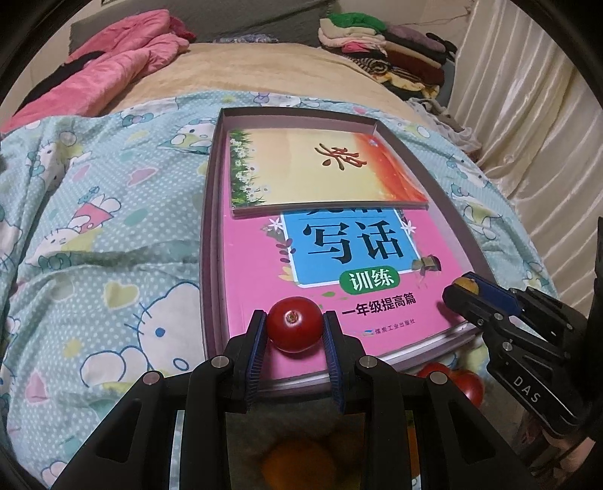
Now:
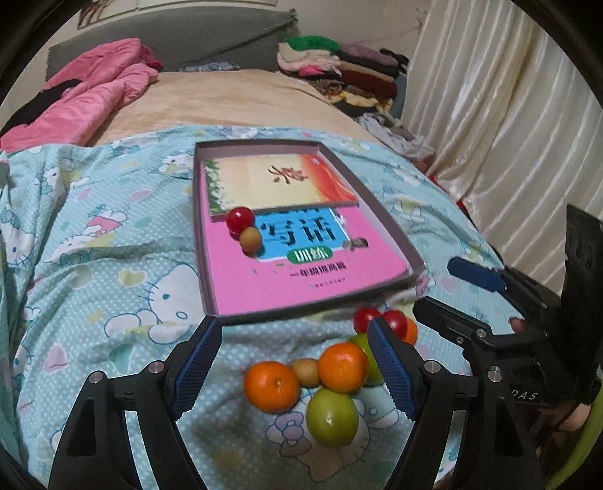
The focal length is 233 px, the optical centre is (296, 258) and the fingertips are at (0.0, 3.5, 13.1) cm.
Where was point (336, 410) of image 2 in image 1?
out of view
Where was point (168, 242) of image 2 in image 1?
[167, 249]
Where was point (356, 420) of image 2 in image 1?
out of view
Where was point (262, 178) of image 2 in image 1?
[307, 159]
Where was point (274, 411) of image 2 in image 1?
out of view
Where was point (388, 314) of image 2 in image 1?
[463, 377]
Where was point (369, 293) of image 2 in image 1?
[446, 350]
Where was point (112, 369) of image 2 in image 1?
[95, 418]
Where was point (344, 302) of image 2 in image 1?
[414, 359]
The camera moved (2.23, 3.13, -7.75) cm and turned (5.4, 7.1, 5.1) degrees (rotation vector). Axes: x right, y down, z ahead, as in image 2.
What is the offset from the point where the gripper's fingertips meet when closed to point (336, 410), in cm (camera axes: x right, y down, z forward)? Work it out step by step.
In image 1: out of view, so can't triangulate
Depth by eye ≈ 14.1 cm
Right of the camera ≈ 2.9 cm
Down from the camera ≈ 11.0 cm
From the fingertips = (right, down, depth) - fingertips = (2.9, 11.0, 14.1) - (0.0, 3.5, 13.1) = (2.9, 7.5, 1.0) cm
If I closed now, would that point be between the fingertips? no
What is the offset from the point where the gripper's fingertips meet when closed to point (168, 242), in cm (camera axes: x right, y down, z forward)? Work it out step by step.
In image 1: (167, 249)
Lens distortion: noticeable, but triangulation still works here
With the camera's turn undone = (167, 249) rotated by (-5.4, -7.1, -5.1) degrees = (126, 285)
Disparity in y = 285 - 242 = 43 px
Pixels from centre = 285 - 258 = 27 px
Depth = (focal length · move down - pixels from centre · move ahead) / disparity = (233 · 3.13 - 27 · (-7.75)) / 43 = (729.29 - (-209.25)) / 43 = 938.54 / 43 = 21.8 cm
Right of the camera ≈ -13.5 cm
Down from the camera ≈ -1.6 cm
From the fingertips = (right, down, depth) - fingertips = (-13.5, -1.6, 21.8) - (0.0, 3.5, 13.1) = (-13.5, -5.1, 8.7) cm
If I closed now, would that point be between the fingertips? no
